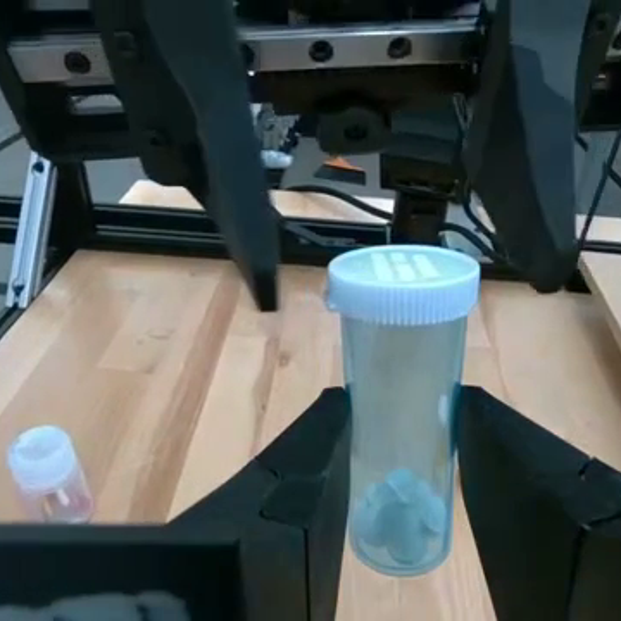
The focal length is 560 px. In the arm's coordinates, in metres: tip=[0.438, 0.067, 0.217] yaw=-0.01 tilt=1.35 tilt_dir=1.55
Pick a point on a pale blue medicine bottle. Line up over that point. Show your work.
Pale blue medicine bottle: at (399, 414)
Where the gripper would land: (399, 407)
Gap right in the picture ≈ -0.001 m
Gap up in the picture ≈ -0.010 m
Picture right, in the arm's axes = (cos(yaw), sin(yaw)) = (cos(-0.01), sin(-0.01)) = (1.000, -0.010)
Picture up, in the arm's axes = (-sin(yaw), cos(yaw)) = (0.010, 1.000)
Move = gap right × picture right + gap up × picture up = -0.001 × (1.000, -0.010) + (-0.010) × (0.010, 1.000) = (-0.001, -0.010) m
Goal = tip + move = (0.438, 0.067) + (-0.001, -0.010) = (0.437, 0.057) m
Distance to move = √((-0.001)² + (-0.010)²) = 0.010 m
Lined up already (within 0.02 m)? 0.010 < 0.02, so yes
